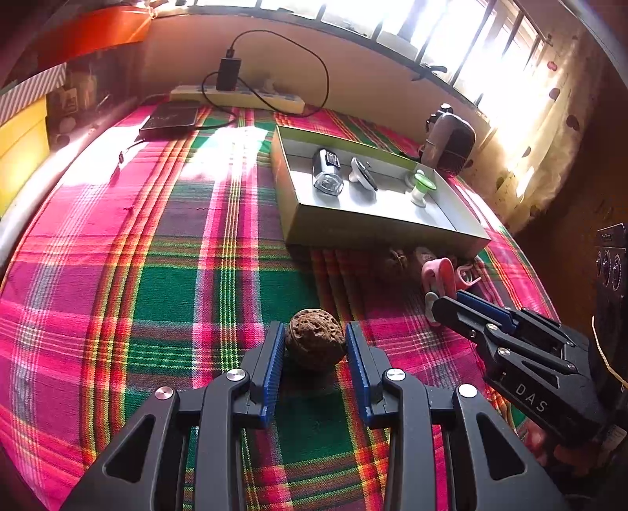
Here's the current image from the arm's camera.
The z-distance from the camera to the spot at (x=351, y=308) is 15.5 centimeters.
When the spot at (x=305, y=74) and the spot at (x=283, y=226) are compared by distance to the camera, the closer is the spot at (x=283, y=226).
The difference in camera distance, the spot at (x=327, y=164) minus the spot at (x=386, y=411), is 15.9 centimeters.
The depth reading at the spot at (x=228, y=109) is 33.2 centimeters.
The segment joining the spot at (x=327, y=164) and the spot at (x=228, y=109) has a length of 25.5 centimeters.
